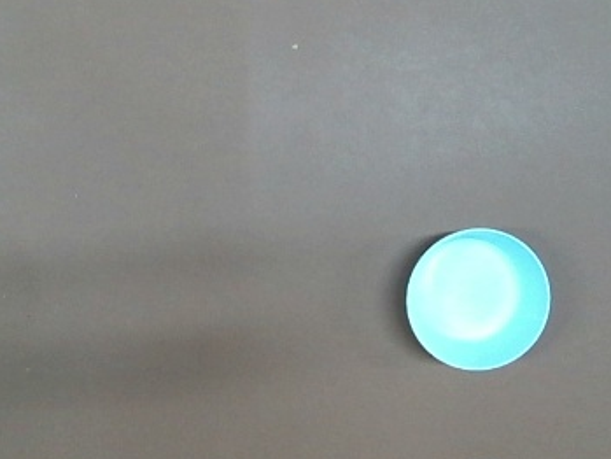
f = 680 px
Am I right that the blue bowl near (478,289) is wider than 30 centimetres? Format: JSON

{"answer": false}

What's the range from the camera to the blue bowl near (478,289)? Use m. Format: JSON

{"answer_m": 0.595}

